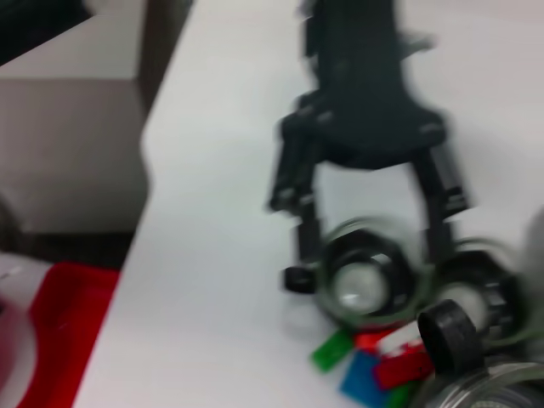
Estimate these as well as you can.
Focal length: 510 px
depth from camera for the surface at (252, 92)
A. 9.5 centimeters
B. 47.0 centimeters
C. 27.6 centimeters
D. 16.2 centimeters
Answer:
B
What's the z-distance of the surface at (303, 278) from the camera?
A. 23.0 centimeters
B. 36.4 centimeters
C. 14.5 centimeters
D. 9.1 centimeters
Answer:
B
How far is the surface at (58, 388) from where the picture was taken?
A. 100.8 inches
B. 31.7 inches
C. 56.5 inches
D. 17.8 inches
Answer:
B
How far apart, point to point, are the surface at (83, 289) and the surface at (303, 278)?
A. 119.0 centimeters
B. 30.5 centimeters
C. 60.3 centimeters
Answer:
C
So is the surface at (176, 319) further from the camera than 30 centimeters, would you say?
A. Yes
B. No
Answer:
A
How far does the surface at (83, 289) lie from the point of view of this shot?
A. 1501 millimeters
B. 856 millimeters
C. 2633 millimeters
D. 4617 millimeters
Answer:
B
